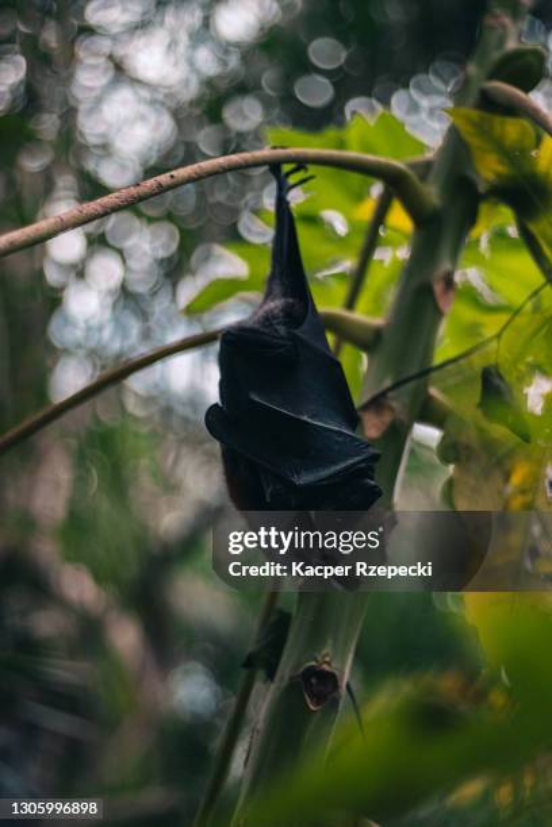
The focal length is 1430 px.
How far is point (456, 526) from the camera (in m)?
0.844
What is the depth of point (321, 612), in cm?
79.3
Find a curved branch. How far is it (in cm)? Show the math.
Position in the image: (455, 357)
Edges: (359, 410), (549, 285)
Span in the image = sqrt((549 - 359)^2 + (410 - 285)^2) = 227 px
Actual span: about 13.2 cm
Distance from the camera = focal length * actual span / span in the image = 1430 * 13.2 / 227 = 83.2 cm
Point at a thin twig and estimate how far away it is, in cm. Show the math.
Position in the image: (234, 722)
Edges: (202, 824), (272, 592)
Span in the image = sqrt((272 - 202)^2 + (824 - 592)^2) = 242 px
Actual span: about 14.4 cm
Distance from the camera = focal length * actual span / span in the image = 1430 * 14.4 / 242 = 85.1 cm
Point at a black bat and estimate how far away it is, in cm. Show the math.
Position in the image: (287, 399)
Edges: (273, 169), (301, 507)
Span in the image = sqrt((301 - 273)^2 + (507 - 169)^2) = 339 px
Actual span: about 19.9 cm
Distance from the camera = focal length * actual span / span in the image = 1430 * 19.9 / 339 = 83.9 cm
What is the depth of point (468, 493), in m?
0.841
